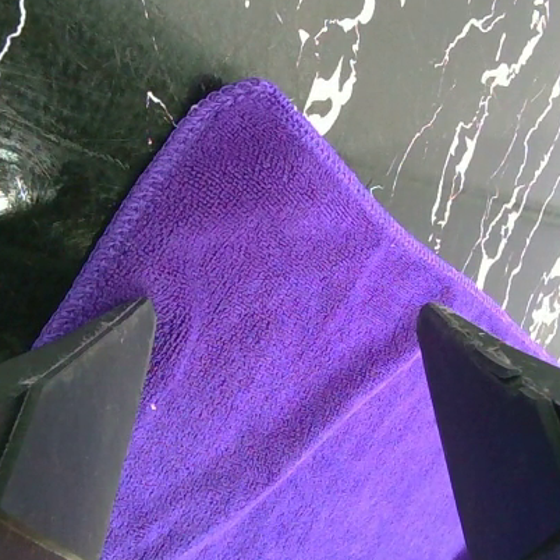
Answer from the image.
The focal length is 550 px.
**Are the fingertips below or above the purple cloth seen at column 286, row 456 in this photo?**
above

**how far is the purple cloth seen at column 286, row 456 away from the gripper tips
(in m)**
0.084 meters

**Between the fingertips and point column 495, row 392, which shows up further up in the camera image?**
the fingertips

